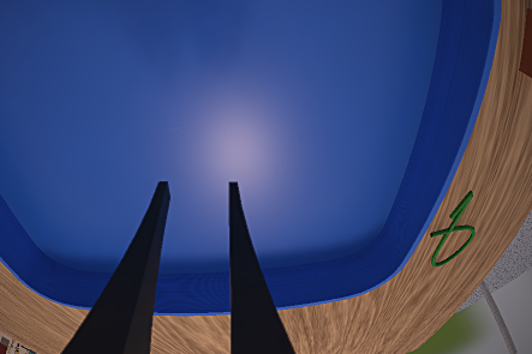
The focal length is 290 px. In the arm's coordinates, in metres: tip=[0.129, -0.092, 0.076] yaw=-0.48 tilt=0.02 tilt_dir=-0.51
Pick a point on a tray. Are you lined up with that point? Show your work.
Tray: pixel (201, 101)
Spot straight below the gripper: (203, 124)
Offset right in the image ≈ -0.001 m
Offset up in the image ≈ 0.013 m
Image right, in the arm's axes = (cos(yaw), sin(yaw)) = (cos(-0.48), sin(-0.48)) = (0.887, -0.462)
Image up, in the arm's axes = (-sin(yaw), cos(yaw)) = (0.462, 0.887)
Move = offset right × image right + offset up × image up = -0.001 × (0.887, -0.462) + 0.013 × (0.462, 0.887) = (0.005, 0.012) m
Target = tip + move = (0.129, -0.092) + (0.005, 0.012) = (0.134, -0.080) m
Distance to move = √(0.005² + 0.012²) = 0.013 m
Lined up (within 0.02 m)? 0.013 < 0.02, so yes
